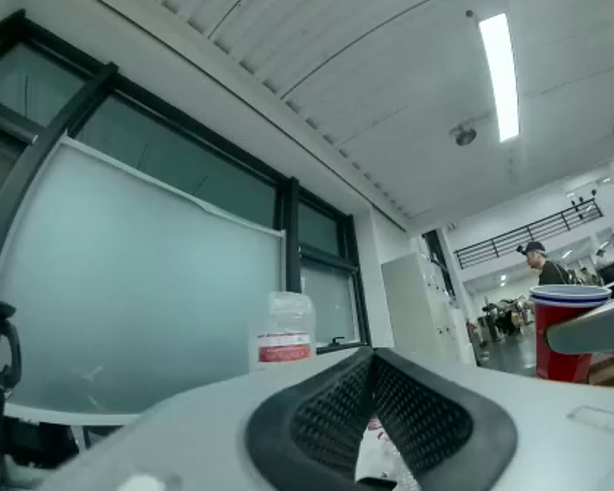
Operator: Can you estimate how far the spot at pixel (383, 120) is from the spot at pixel (545, 98) (metres)? Digits only.
Robot: 1.72
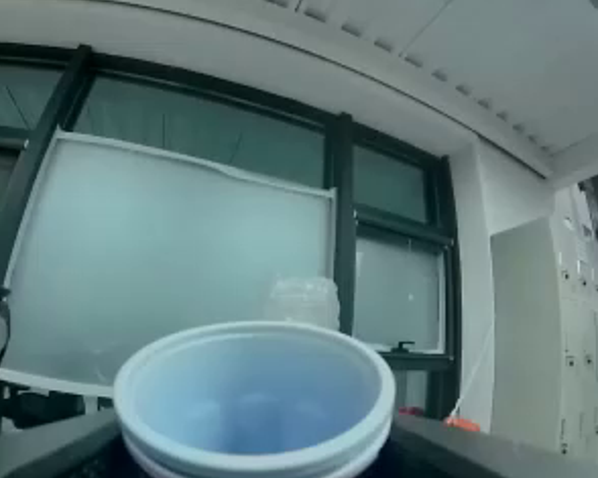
Operator: Can you estimate how far the spot at pixel (523, 289) is from the spot at pixel (287, 125) (metres)? Digits only.
Robot: 1.74
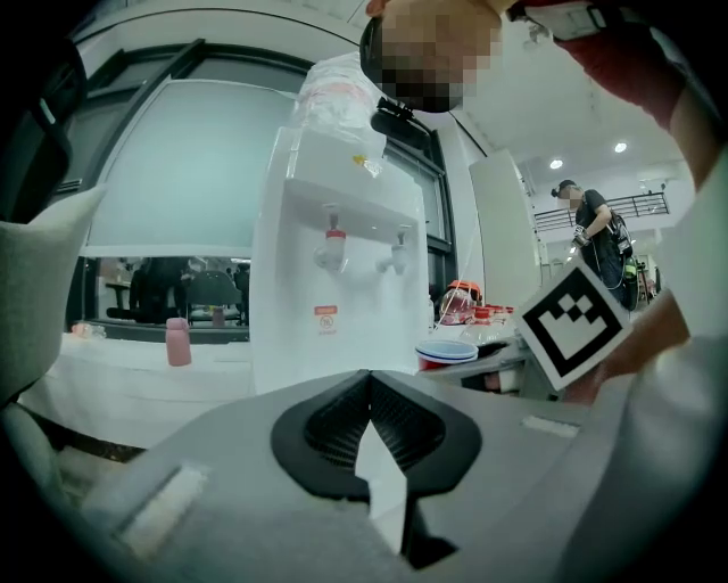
Operator: Can you estimate how far the spot at pixel (233, 169) is from the spot at pixel (237, 166) (metres)? Digits only.
Robot: 0.02
